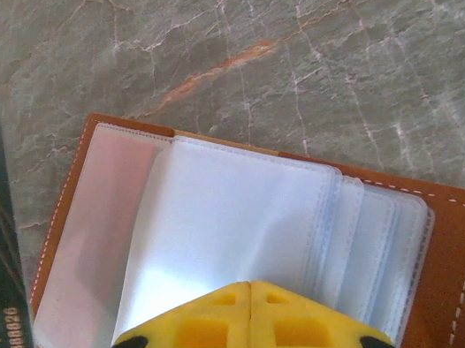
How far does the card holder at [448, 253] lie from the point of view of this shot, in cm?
7.7 cm.
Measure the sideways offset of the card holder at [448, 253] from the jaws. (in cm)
4.4 cm to the right.
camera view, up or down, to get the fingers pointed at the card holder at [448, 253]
Up.
